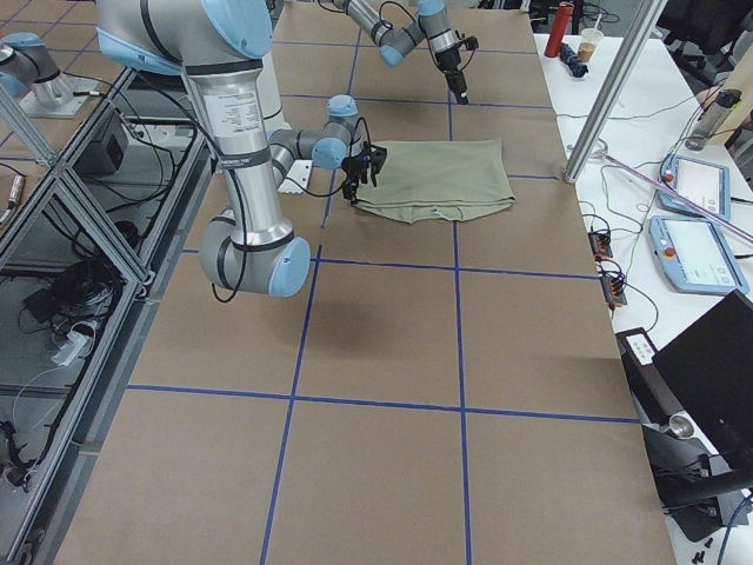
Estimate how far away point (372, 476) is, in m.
0.924
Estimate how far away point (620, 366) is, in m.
1.074
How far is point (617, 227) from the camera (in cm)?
145.4
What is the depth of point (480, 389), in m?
1.034
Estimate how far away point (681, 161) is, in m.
1.635
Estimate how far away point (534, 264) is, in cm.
124.5
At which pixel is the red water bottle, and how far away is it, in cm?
(564, 18), 193.5 cm
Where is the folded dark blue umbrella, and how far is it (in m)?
(568, 57), 2.027 m
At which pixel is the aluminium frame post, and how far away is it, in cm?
(627, 60), 109.4 cm
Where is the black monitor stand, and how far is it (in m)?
(698, 490), 0.897 m
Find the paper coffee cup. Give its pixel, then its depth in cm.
(591, 38), 200.8 cm
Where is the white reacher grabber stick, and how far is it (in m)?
(648, 179), 1.584 m
